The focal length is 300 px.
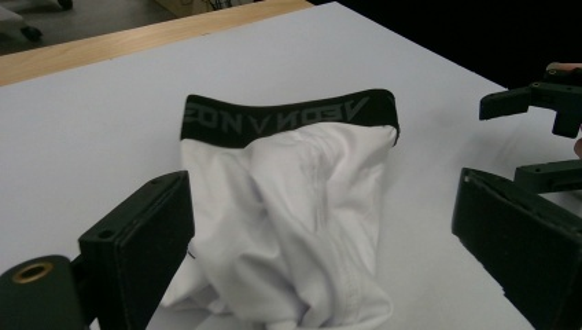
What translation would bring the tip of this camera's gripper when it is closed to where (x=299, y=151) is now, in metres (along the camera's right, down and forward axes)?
(-0.005, -0.015, 0.049)

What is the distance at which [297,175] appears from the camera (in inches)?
5.89

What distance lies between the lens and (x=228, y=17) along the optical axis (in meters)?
0.471

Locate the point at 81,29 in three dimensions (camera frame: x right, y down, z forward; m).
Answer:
(-1.030, -0.665, 1.450)

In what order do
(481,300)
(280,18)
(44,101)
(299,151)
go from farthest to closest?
(280,18) → (44,101) → (481,300) → (299,151)

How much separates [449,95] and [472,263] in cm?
23.9

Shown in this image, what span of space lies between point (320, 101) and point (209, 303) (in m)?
0.158

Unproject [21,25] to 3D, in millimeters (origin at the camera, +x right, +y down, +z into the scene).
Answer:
(-1186, -613, 1303)

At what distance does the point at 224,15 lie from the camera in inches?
18.56

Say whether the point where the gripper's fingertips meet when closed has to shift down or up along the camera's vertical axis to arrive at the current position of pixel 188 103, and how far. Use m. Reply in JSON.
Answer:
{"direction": "up", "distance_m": 0.049}

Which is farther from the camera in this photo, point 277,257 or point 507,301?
point 507,301

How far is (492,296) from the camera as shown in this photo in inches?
8.29

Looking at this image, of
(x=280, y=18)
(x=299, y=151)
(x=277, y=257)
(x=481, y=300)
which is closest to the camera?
(x=277, y=257)

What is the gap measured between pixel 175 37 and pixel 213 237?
352mm

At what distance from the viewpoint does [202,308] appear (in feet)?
0.579

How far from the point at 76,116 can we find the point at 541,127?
1.685ft

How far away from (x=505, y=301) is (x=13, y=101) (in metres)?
0.434

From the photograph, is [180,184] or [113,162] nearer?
[180,184]

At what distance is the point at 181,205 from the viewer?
0.085 metres

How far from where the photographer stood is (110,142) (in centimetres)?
25.1

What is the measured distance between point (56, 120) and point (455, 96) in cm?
44.0

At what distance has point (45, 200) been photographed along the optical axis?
0.684 feet

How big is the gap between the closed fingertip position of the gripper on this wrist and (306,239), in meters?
0.029

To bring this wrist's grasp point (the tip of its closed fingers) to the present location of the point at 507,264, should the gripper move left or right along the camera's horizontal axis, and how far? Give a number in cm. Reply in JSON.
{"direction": "right", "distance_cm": 4.4}

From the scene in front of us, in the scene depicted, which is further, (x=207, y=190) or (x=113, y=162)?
(x=113, y=162)

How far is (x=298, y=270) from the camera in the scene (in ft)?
0.418

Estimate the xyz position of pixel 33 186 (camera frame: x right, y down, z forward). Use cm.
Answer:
(-18.7, 1.5, 21.4)
